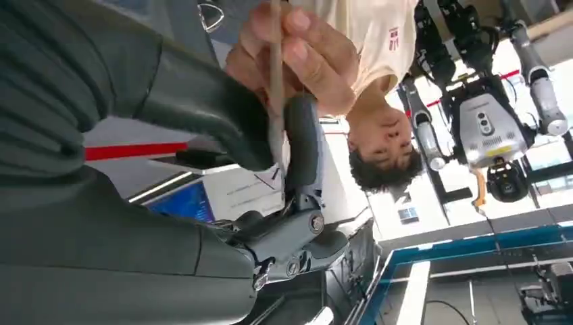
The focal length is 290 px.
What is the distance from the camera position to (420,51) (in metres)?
1.697

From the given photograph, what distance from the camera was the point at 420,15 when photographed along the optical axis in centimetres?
175.1

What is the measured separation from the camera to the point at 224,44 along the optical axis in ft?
7.238

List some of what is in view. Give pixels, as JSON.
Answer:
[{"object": "card", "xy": [275, 68]}]
